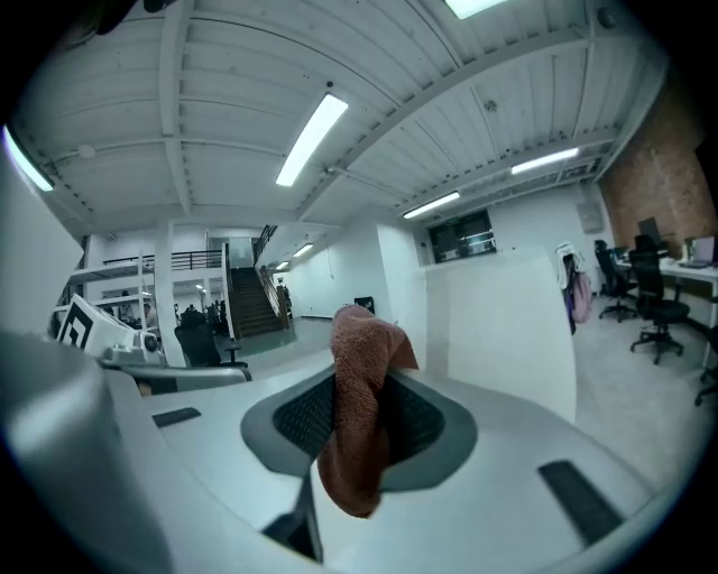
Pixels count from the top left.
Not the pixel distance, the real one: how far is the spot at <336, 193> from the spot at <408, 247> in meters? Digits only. 2.15
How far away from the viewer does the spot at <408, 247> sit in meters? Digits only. 4.02
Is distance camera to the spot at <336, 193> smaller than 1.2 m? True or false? false
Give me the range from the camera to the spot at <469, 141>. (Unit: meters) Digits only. 1.72
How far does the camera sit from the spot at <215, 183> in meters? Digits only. 1.77
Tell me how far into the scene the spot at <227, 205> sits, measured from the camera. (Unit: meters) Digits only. 2.36
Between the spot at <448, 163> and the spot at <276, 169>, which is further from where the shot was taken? spot at <448, 163>
